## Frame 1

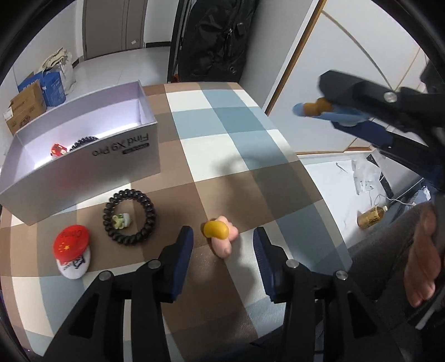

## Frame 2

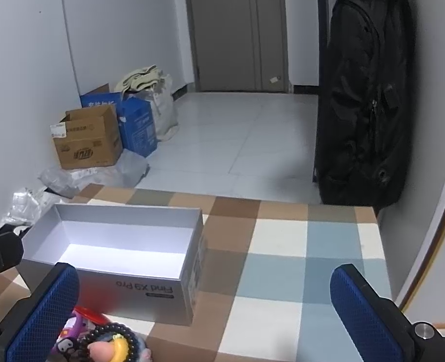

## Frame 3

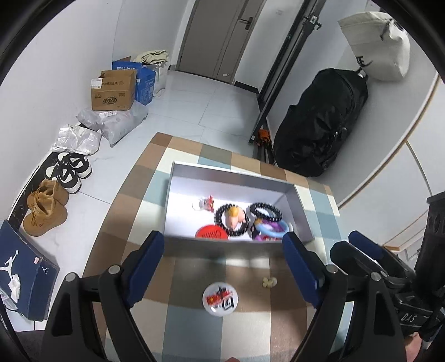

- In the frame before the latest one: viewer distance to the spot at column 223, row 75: 252.1 cm.
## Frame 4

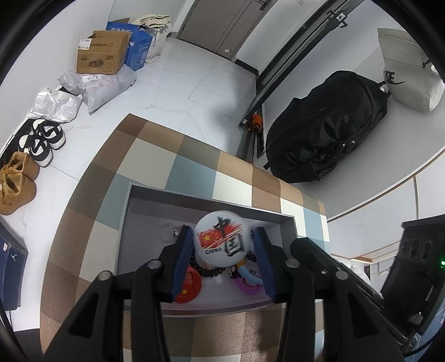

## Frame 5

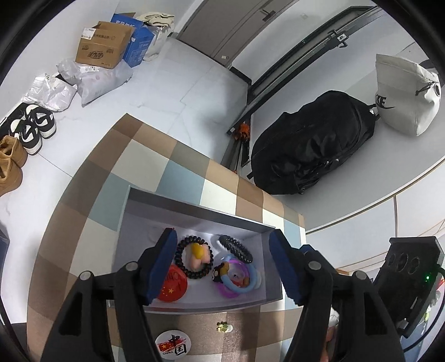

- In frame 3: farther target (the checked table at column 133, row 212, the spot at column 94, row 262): The checked table at column 133, row 212.
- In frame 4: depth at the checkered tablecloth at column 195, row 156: 24.4 cm.
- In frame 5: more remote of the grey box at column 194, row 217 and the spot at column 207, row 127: The spot at column 207, row 127.
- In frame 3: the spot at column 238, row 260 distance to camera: 21.0 cm.
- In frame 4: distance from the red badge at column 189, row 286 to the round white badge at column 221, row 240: 8.0 cm.
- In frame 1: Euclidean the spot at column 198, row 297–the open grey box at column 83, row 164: 13.5 cm.
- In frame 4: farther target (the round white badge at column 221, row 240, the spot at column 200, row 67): The spot at column 200, row 67.
